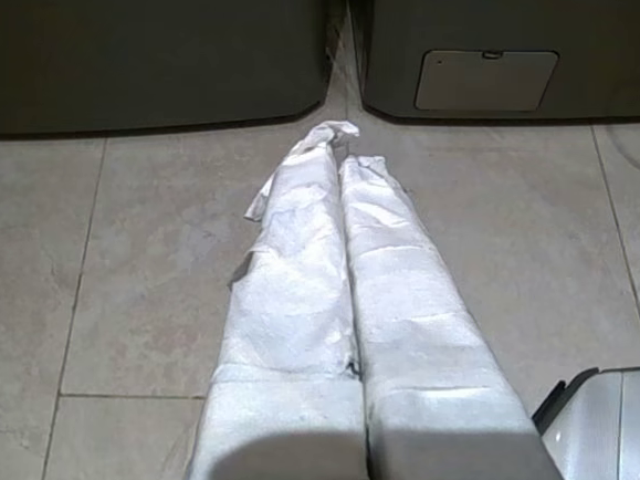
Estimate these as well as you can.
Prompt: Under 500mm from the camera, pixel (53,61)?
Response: no

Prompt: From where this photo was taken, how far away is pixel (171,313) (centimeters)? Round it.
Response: About 87cm from the camera.

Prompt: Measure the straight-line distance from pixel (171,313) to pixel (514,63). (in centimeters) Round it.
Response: Around 52cm, point to point.

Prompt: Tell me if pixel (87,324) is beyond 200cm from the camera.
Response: no

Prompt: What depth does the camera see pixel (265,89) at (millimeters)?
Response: The camera is 939mm from pixel (265,89).

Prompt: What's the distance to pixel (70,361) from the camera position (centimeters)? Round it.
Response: It's roughly 83cm from the lens.

